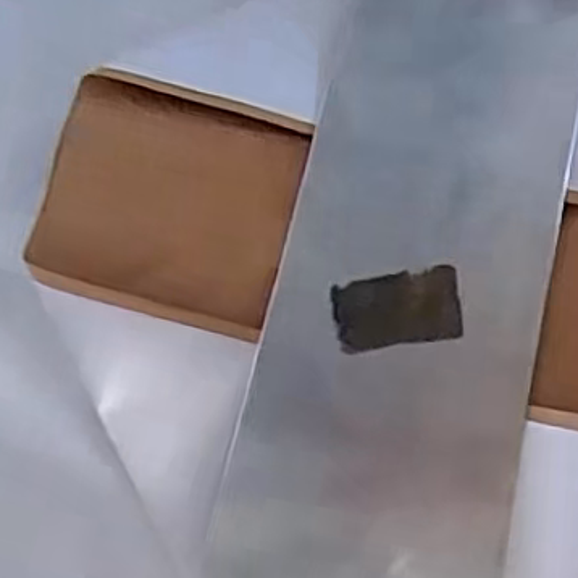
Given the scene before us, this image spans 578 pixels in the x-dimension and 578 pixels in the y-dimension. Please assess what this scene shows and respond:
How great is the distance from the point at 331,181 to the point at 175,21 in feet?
0.299

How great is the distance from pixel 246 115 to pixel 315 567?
0.159 metres

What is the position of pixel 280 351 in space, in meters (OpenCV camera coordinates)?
(-0.002, 0.021, 0.330)

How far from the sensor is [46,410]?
1.103ft

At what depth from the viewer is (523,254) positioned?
13.32 inches

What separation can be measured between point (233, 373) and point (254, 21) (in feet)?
0.451

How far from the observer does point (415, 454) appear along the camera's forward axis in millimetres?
330

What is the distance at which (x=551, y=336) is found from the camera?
0.331 m

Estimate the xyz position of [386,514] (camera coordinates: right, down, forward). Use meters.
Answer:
(0.034, 0.076, 0.327)

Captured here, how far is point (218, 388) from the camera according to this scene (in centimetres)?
32.8

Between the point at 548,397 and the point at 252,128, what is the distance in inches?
5.66

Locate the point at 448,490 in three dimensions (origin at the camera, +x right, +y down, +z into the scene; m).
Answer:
(0.056, 0.069, 0.328)

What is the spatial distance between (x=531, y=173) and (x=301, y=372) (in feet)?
0.374

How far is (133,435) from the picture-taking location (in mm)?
328

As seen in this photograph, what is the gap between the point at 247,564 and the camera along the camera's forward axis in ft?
1.045

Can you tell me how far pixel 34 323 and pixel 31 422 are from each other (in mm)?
34

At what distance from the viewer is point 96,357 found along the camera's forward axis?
1.097ft

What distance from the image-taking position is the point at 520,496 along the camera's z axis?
326 mm
